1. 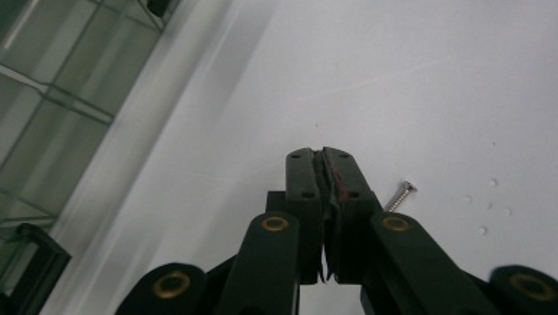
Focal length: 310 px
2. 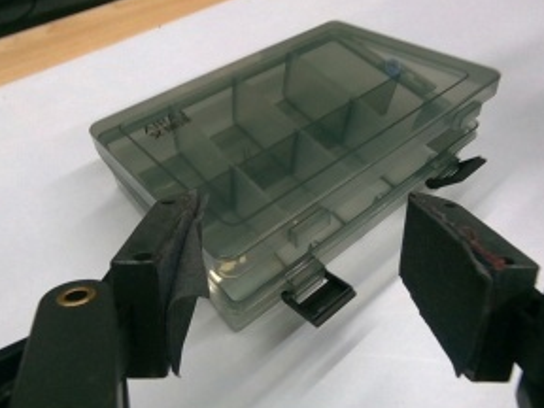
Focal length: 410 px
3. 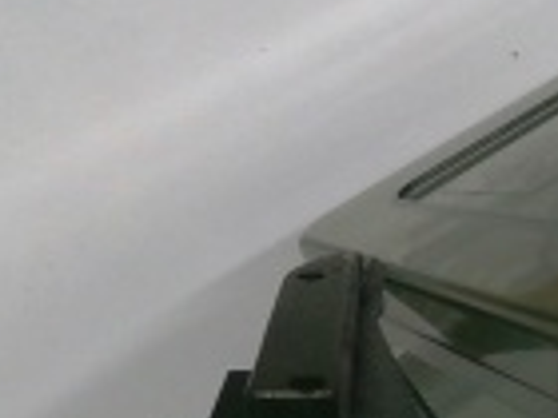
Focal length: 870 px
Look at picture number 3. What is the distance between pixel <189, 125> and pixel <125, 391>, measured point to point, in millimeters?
63 millimeters
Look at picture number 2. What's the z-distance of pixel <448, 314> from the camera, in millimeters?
83 millimeters
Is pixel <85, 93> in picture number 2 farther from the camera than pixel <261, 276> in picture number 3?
yes
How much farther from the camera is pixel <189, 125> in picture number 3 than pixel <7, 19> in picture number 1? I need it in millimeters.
59 millimeters
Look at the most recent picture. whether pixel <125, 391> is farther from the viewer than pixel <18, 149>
no
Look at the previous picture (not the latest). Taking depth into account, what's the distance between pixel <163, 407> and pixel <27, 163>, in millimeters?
183 millimeters
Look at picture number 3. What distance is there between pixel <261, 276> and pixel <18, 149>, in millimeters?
63 millimeters
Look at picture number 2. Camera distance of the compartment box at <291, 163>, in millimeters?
265 millimeters
